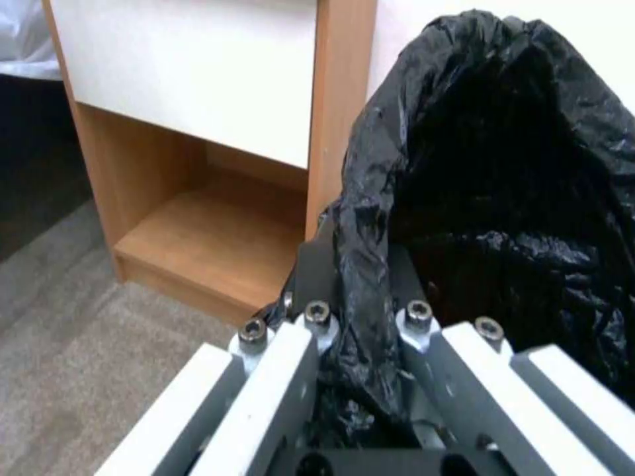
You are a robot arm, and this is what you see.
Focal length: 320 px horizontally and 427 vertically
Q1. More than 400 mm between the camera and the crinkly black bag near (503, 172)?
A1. no

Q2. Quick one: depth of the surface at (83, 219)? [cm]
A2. ~73.3 cm

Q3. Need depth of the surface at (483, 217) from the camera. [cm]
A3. ~19.3 cm

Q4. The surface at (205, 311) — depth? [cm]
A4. ~59.5 cm

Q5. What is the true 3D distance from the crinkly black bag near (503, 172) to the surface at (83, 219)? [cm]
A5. ~84.9 cm

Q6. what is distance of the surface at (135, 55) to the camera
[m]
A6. ~0.396 m

